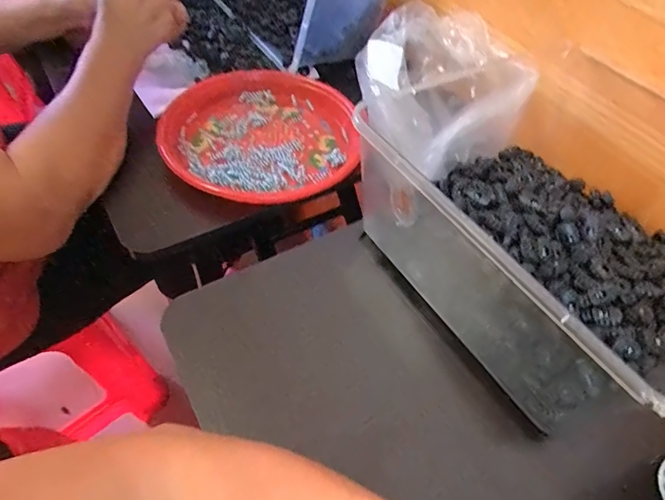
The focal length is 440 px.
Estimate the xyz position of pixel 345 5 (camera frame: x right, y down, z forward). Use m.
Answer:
(0.018, -0.345, 0.620)

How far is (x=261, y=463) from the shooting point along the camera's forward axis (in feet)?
0.894

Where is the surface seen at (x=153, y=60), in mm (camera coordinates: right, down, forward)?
(-278, -294, 683)

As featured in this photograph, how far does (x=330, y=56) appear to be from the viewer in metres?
0.668

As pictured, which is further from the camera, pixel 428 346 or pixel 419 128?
pixel 419 128

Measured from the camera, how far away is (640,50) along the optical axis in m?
0.436

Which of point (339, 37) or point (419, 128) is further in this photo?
point (339, 37)

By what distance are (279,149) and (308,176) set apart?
0.192 ft

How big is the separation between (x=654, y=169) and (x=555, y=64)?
0.156 metres

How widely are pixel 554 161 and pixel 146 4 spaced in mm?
518

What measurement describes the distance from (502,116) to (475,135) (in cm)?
4.0

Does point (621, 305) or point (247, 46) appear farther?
point (247, 46)

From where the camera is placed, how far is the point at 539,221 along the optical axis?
1.286 feet

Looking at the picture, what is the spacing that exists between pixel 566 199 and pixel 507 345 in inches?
7.97

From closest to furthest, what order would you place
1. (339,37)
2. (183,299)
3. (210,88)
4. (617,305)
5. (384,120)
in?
(617,305) → (183,299) → (384,120) → (210,88) → (339,37)

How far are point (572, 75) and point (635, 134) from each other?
0.093 meters

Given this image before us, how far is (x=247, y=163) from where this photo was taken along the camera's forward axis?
0.520 metres

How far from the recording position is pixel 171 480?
0.250 metres

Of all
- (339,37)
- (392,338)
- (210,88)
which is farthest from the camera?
(339,37)

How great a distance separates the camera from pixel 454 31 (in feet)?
1.889

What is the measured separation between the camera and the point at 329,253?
453 mm

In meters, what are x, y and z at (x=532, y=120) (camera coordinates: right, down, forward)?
(0.248, -0.160, 0.544)

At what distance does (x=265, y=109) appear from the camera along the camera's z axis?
0.616 meters
